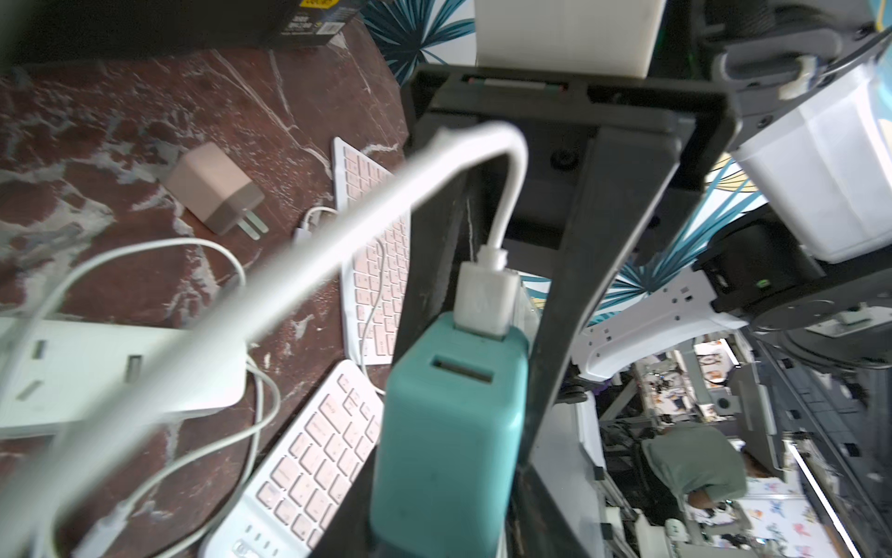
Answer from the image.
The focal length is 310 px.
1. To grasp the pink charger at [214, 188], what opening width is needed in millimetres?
That'd be about 44 mm.
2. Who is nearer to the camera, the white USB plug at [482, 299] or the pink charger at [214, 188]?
The white USB plug sits closer.
